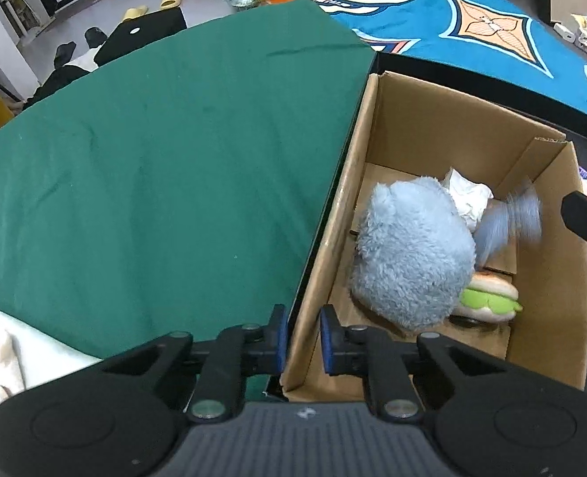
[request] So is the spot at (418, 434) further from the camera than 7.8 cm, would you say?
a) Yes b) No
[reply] b)
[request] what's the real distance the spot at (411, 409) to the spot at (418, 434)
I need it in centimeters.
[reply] 0.8 cm.
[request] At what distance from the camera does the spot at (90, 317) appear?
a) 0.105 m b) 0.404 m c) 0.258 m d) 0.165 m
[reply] c)
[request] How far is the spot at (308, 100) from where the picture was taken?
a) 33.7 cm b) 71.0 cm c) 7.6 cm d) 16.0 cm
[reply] a)
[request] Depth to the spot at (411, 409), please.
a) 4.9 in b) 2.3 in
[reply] b)
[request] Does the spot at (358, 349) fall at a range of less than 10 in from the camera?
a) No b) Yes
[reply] b)
